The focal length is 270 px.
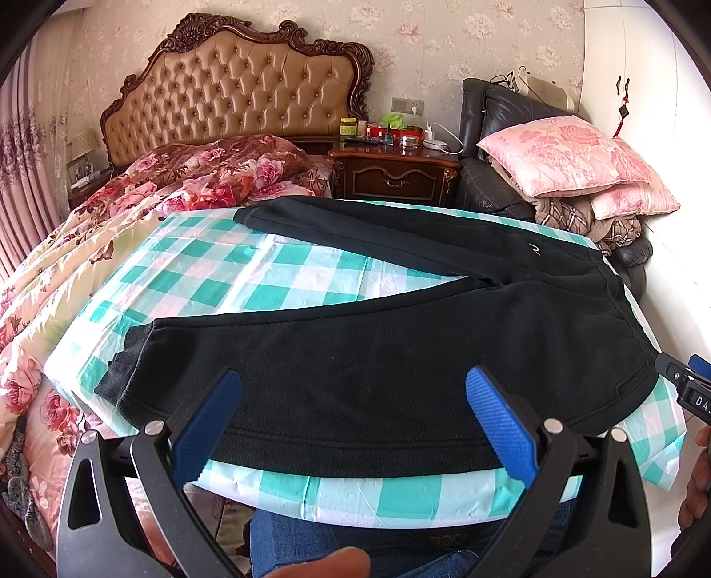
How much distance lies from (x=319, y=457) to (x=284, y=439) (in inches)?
1.51

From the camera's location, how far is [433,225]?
0.499m

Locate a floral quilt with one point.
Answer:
(89, 249)

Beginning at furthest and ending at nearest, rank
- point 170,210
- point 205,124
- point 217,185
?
point 205,124
point 217,185
point 170,210

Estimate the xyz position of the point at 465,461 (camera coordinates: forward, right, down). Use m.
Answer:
(0.210, 0.104, 0.159)

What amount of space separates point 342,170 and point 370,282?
2.749 ft

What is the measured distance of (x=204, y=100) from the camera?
44.61 inches

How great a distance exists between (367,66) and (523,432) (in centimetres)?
151.1

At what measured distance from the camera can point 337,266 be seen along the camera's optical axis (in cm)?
43.8

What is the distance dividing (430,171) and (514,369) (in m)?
0.984

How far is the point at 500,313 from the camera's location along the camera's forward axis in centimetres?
33.3

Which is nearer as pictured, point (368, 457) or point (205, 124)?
point (368, 457)

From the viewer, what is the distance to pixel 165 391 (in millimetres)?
256

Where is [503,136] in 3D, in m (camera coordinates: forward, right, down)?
(0.811, 0.564, -0.595)

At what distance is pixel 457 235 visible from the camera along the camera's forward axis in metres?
0.476

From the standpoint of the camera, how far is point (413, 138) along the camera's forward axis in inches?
42.55

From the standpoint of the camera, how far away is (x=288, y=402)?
262mm

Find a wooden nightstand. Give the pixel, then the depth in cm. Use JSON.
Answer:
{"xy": [396, 174], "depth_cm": 106.1}

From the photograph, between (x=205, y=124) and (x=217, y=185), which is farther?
(x=205, y=124)

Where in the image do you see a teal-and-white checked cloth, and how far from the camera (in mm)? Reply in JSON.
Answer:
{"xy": [276, 285], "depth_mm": 408}
